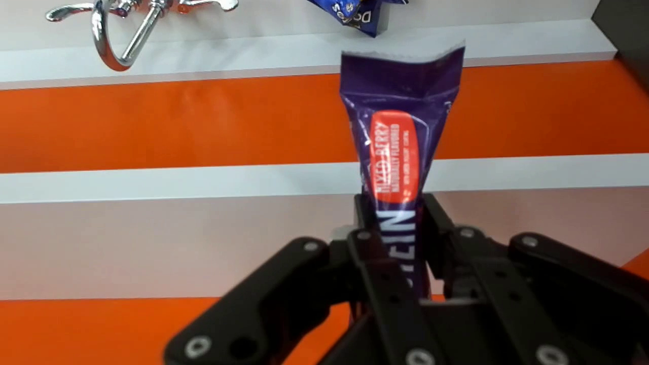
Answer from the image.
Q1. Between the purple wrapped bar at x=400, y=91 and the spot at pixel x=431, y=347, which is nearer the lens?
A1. The spot at pixel x=431, y=347.

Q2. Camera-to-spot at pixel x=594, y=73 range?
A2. 61.8 cm.

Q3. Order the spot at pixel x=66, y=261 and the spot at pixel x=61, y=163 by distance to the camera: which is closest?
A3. The spot at pixel x=66, y=261.

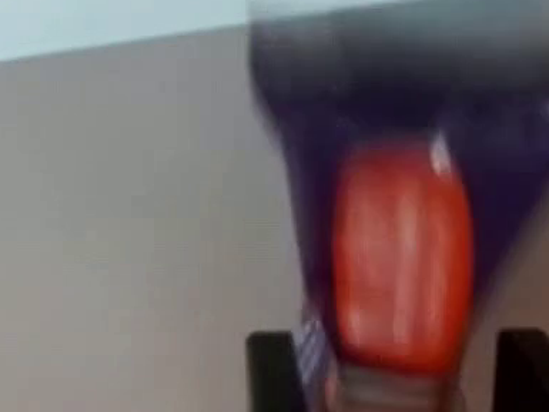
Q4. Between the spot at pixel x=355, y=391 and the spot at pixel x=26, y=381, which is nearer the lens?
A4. The spot at pixel x=355, y=391.

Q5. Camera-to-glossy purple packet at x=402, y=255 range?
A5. 15.0 cm.

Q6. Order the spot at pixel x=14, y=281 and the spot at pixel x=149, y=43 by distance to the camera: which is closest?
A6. The spot at pixel x=149, y=43.

